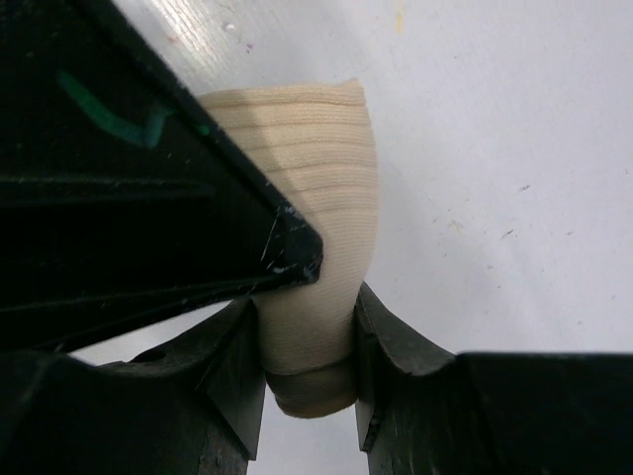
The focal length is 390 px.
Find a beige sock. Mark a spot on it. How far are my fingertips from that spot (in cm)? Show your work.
Where the fingertips would meet: at (310, 284), depth ≈ 14.9 cm
Beige sock: at (307, 136), depth ≈ 9.8 cm
Forward = object depth - fingertip depth = 9.8 - 14.9 = -5.1 cm
Right of the fingertips ≈ 0.1 cm
Down from the fingertips ≈ -4.3 cm
Straight-line distance = √(forward² + right² + down²) = √((-5.1)² + 0.1² + (-4.3)²) = 6.7 cm
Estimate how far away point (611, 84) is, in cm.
29.6
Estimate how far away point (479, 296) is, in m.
0.304
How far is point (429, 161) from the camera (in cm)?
26.9
